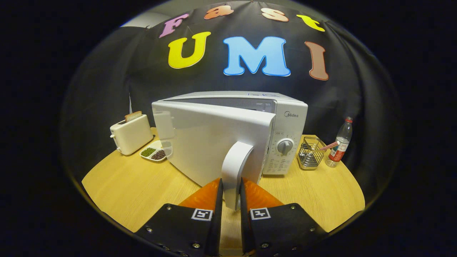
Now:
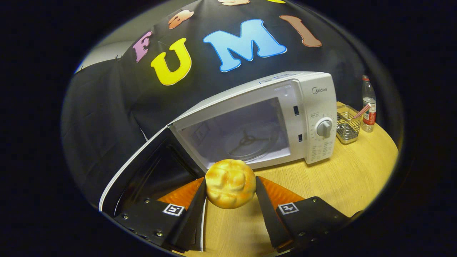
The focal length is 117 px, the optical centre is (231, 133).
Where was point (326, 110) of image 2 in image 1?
[291, 132]
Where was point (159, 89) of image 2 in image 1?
[163, 68]
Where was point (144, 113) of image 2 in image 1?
[139, 85]
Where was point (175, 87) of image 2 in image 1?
[178, 72]
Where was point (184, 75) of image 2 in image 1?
[190, 64]
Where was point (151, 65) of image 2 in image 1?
[169, 45]
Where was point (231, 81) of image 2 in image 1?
[227, 85]
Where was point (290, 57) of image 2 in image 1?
[289, 82]
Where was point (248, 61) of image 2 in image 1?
[250, 73]
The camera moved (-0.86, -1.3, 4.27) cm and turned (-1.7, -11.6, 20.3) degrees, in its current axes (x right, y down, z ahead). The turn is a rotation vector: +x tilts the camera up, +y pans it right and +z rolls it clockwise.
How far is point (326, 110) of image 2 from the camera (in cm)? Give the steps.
In image 1: (291, 132)
Lens distortion: too large to triangulate
Estimated depth ≈ 15.4 cm
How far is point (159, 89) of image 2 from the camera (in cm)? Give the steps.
In image 1: (163, 68)
Lens distortion: too large to triangulate
Estimated depth ≈ 57.6 cm
